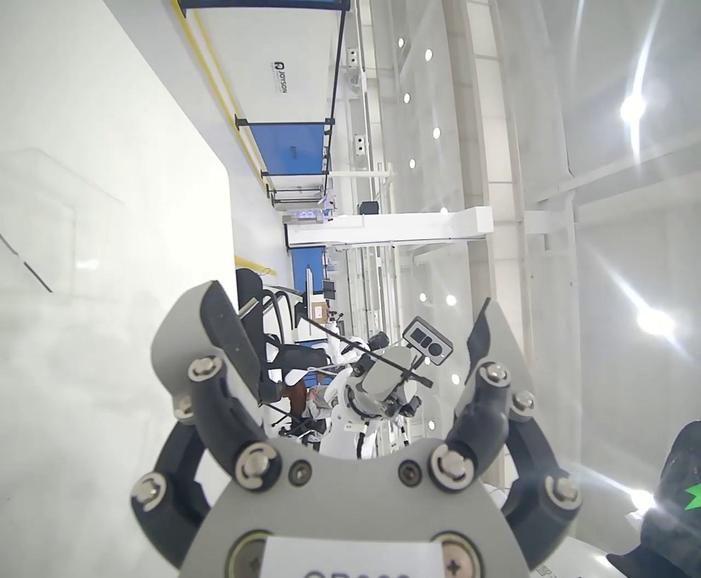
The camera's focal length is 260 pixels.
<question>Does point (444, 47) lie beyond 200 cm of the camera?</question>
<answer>Yes.</answer>
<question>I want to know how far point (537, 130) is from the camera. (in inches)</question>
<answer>~145.5 in.</answer>
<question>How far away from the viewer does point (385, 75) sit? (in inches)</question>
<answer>~212.9 in.</answer>
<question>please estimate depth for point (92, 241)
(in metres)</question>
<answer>~0.237 m.</answer>
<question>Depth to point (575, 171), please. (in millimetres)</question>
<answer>~3241 mm.</answer>
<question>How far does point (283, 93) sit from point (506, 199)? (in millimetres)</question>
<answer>~3541 mm.</answer>
